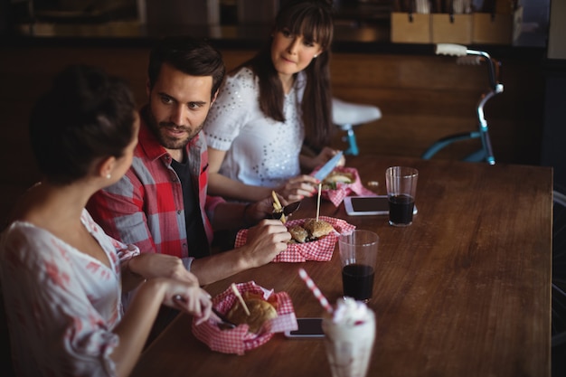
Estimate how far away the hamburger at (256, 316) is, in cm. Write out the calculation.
Endpoints: (242, 295), (274, 318)
Real size: about 8.4 cm
Size in the image = sqrt((274 - 242)^2 + (318 - 295)^2) = 39 px
Focal length: about 720 px
Depth = focal length * real size / size in the image = 720 * 8.4 / 39 = 155.1 cm
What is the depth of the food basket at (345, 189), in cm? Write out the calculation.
Endpoints: (321, 192), (376, 195)
Real size: about 17.9 cm
Size in the image = sqrt((376 - 321)^2 + (195 - 192)^2) = 55 px
Depth = focal length * real size / size in the image = 720 * 17.9 / 55 = 234.3 cm
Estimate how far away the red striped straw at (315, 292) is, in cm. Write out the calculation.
Endpoints: (299, 269), (332, 313)
Real size: about 9.3 cm
Size in the image = sqrt((332 - 299)^2 + (313 - 269)^2) = 55 px
Depth = focal length * real size / size in the image = 720 * 9.3 / 55 = 121.7 cm
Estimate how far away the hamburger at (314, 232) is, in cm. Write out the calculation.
Endpoints: (291, 238), (332, 226)
Real size: about 11.7 cm
Size in the image = sqrt((332 - 291)^2 + (238 - 226)^2) = 43 px
Depth = focal length * real size / size in the image = 720 * 11.7 / 43 = 195.9 cm
